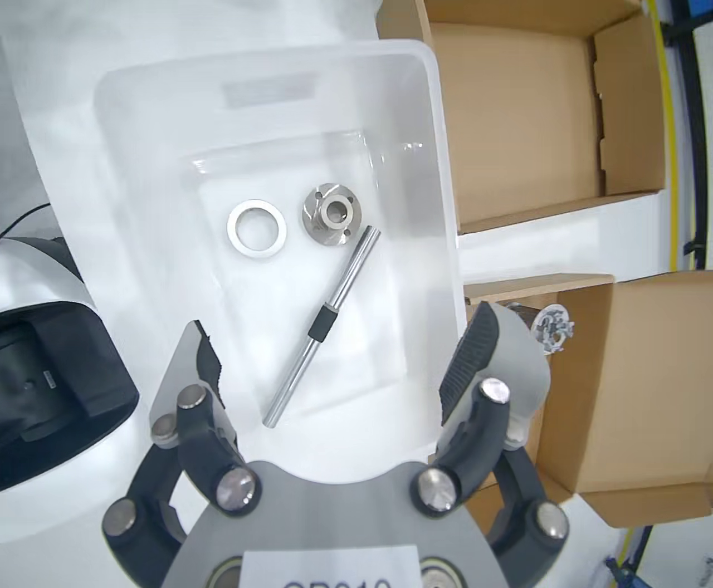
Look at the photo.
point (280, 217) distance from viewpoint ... 9.8 inches
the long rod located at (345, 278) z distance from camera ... 10.8 inches
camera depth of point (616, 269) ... 15.3 inches
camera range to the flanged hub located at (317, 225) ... 10.2 inches
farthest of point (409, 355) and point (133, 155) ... Point (409, 355)
